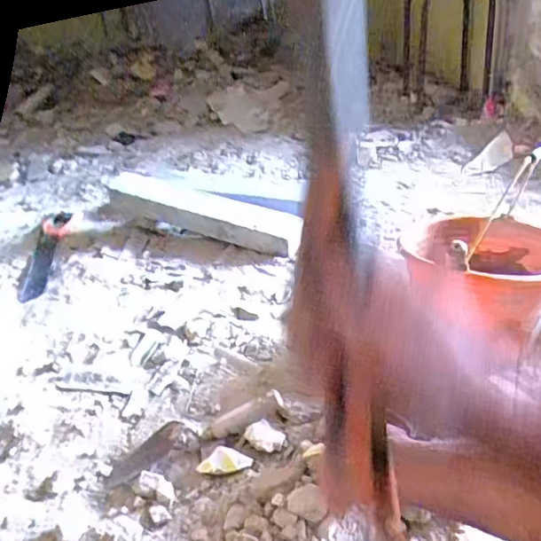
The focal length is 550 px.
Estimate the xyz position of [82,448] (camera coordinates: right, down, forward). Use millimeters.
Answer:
(-324, 306, 943)

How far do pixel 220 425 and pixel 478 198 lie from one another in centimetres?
121.3

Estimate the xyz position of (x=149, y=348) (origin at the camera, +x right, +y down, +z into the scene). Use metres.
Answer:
(-0.251, 0.163, 1.136)

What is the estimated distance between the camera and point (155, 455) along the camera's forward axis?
0.915 metres

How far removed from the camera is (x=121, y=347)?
46.03 inches

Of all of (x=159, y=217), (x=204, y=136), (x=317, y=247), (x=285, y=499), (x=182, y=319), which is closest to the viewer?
(x=317, y=247)

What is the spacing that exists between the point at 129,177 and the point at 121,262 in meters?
0.286

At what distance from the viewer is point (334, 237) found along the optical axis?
0.810 ft

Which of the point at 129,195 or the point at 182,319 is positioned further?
the point at 129,195

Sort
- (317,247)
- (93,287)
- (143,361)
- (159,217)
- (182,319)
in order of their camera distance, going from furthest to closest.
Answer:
(159,217), (93,287), (182,319), (143,361), (317,247)

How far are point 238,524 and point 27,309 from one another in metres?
0.854

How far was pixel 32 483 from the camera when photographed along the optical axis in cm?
88.9

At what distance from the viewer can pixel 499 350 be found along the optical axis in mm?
976

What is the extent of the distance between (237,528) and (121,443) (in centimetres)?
28.2

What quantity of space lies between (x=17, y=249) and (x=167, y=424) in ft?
3.339

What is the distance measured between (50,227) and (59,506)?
1.106m

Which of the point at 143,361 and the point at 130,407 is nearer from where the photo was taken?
the point at 130,407

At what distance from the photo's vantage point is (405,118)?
86.84 inches

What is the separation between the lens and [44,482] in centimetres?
88.9

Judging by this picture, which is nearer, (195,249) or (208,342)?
(208,342)

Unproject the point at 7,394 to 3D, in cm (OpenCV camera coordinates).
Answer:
(-53.0, 24.9, 110.5)

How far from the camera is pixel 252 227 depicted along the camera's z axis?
144.1 cm

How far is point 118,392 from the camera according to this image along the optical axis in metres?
1.043
